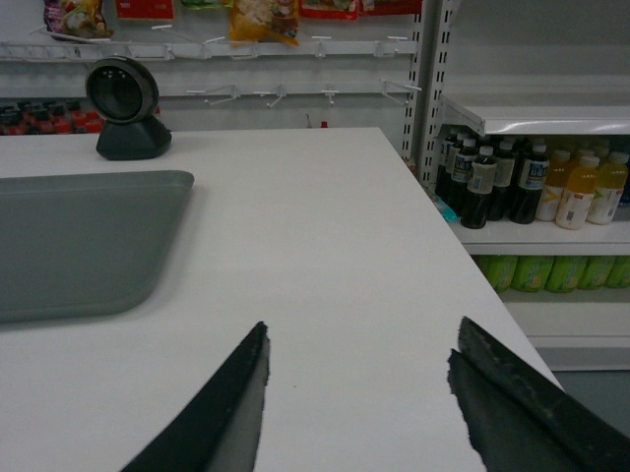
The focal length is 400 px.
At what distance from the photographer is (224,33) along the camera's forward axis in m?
1.046

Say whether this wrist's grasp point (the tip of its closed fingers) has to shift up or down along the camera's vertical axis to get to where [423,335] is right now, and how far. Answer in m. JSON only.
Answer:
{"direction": "down", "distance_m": 0.038}

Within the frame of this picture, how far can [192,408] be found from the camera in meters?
0.070

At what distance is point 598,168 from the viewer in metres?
1.006

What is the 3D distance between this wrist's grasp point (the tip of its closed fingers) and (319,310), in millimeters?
184

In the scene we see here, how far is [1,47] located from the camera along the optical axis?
1.044 meters

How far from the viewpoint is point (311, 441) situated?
19.5 centimetres

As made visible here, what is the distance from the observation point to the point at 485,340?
3.50 inches

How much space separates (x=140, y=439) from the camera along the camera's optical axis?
197mm

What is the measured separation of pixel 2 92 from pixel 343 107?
98.5 centimetres

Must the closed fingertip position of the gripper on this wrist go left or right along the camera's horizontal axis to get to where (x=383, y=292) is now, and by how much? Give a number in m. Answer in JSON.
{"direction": "right", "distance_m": 0.039}

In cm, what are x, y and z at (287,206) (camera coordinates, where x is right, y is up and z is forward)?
(-3.7, 4.3, 44.0)

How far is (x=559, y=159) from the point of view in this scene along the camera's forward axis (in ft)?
3.307

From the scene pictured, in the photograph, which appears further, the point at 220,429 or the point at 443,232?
the point at 443,232

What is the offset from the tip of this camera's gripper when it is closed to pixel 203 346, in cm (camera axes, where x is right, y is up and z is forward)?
(-8.5, -4.3, 15.0)

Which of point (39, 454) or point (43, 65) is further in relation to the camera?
point (43, 65)

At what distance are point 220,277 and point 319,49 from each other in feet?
3.051

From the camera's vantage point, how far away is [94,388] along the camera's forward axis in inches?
8.83

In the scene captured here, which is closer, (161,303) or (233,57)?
(161,303)

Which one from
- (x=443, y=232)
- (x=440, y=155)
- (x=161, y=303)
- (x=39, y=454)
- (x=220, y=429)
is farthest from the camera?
(x=440, y=155)

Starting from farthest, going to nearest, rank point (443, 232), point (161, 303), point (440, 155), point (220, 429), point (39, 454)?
point (440, 155), point (443, 232), point (161, 303), point (39, 454), point (220, 429)

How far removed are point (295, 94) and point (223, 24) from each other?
261 mm

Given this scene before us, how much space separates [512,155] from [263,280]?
2.991 ft

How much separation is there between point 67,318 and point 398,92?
3.547ft

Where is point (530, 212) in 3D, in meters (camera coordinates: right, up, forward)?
(0.567, 0.084, 1.051)

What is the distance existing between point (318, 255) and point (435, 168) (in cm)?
99.8

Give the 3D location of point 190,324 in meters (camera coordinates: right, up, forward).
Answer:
(-0.090, -0.055, 0.270)
